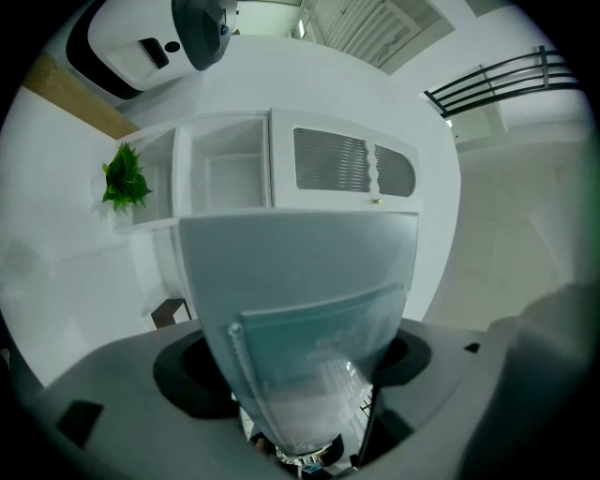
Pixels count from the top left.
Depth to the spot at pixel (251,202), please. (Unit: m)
It's roughly 0.570 meters from the lens.
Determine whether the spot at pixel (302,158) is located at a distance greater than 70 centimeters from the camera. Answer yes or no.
no
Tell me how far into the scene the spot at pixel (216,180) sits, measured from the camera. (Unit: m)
0.512 meters from the camera.
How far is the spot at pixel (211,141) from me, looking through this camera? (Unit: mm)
374 millimeters, roughly.
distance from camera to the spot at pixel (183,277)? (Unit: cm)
Around 51.3 centimeters.
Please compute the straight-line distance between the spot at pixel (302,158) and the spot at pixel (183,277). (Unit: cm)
66.4 centimeters
